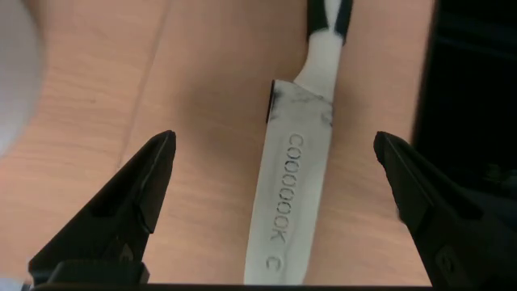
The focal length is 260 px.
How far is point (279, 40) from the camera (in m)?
0.184
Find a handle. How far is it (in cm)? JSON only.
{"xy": [329, 12], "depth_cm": 17.4}
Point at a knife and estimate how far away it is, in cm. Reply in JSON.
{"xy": [296, 145], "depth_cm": 16.2}
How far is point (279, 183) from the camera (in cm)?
15.8
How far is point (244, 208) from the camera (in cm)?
17.4
